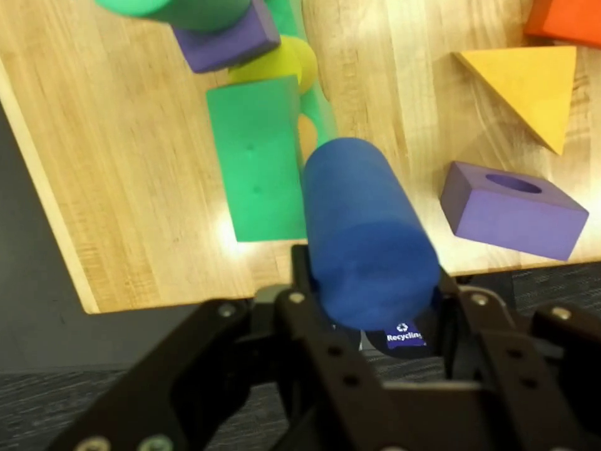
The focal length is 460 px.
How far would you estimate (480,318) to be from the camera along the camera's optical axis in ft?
0.39

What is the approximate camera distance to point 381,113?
1.235 feet

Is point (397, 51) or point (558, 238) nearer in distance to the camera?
point (558, 238)

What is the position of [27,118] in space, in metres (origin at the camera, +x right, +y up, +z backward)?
(-0.264, 0.103, -0.432)

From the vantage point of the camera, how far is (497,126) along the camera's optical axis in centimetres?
36.6

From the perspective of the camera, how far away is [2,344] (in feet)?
6.44

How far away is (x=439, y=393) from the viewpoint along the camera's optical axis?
94mm

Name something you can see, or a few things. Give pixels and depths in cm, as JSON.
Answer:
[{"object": "blue cylinder", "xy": [363, 213], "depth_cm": 14.7}]

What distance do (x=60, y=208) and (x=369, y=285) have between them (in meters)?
0.42

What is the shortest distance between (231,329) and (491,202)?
249 mm

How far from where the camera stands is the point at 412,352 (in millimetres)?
1017

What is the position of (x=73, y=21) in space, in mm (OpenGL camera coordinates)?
(-198, 178, -391)

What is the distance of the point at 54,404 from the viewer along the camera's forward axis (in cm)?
202.9

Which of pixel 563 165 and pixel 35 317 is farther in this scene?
pixel 35 317

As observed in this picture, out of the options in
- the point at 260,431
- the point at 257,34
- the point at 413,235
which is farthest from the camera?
the point at 260,431

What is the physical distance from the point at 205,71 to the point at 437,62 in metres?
0.22

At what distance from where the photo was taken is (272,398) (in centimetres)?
178.5

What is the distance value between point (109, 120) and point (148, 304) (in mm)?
194
